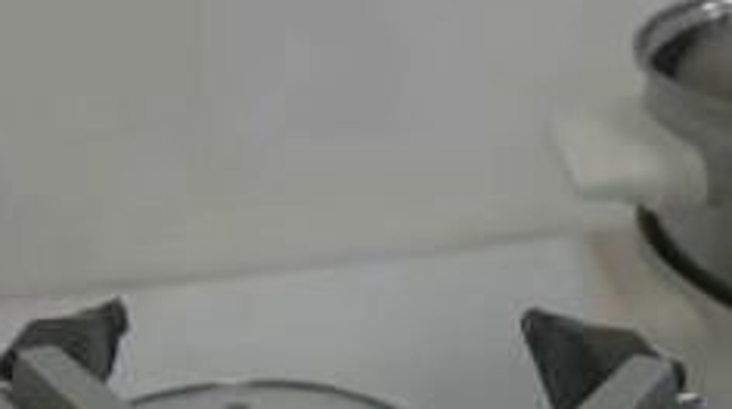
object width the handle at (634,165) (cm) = 4.0
